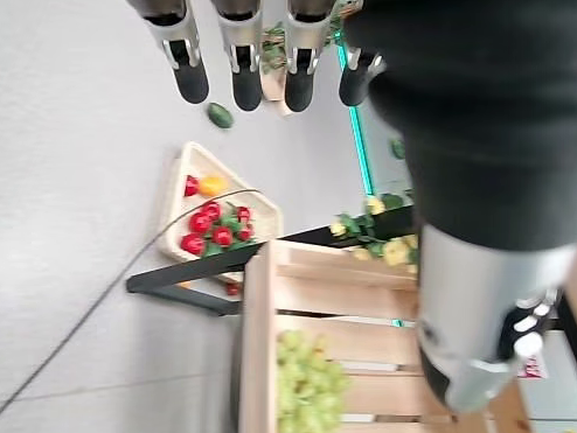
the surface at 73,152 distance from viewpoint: 31.7 inches
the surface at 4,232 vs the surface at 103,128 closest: the surface at 4,232
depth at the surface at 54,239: 28.3 inches
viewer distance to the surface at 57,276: 27.7 inches
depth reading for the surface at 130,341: 30.6 inches
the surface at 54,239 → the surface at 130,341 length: 10.2 inches
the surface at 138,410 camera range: 29.3 inches
